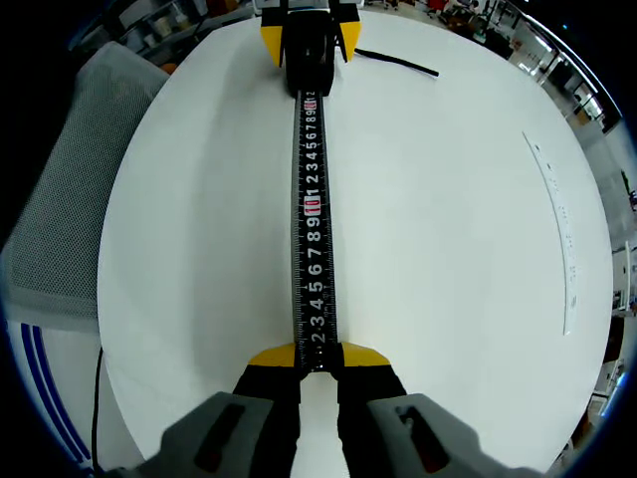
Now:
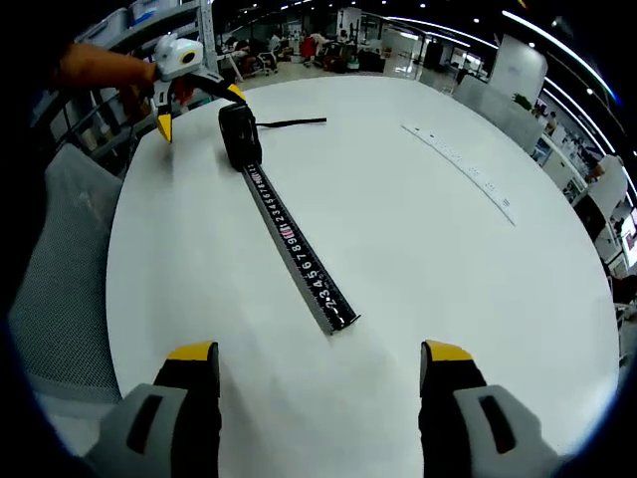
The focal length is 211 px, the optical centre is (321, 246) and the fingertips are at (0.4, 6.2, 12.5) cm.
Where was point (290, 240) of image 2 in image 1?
[310, 220]
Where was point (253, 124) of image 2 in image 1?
[330, 43]
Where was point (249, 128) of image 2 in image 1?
[322, 46]
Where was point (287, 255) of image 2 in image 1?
[295, 235]
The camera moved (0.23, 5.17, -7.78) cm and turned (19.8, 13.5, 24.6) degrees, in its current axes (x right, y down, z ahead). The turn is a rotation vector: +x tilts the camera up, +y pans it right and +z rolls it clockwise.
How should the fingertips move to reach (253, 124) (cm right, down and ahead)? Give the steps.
In image 1: (330, 43)
Lens distortion: too large to triangulate
Depth by eye ≈ 23.5 cm
Right of the camera ≈ -9.0 cm
Down from the camera ≈ -16.1 cm
From the fingertips = (right, down, depth) − fingertips = (-9.0, -16.1, 23.5) − (0.4, 6.2, 12.5) = (-9.4, -22.3, 11.0) cm
If I closed now, would that point be between the fingertips? no
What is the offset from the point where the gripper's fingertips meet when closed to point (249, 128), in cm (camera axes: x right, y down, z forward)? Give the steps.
In image 1: (322, 46)
Lens distortion: too large to triangulate
Depth by eye ≈ 23.3 cm
Right of the camera ≈ -9.4 cm
Down from the camera ≈ -15.4 cm
From the fingertips = (right, down, depth) − fingertips = (-9.4, -15.4, 23.3) − (0.4, 6.2, 12.5) = (-9.8, -21.6, 10.8) cm
If I closed now, would that point be between the fingertips? no
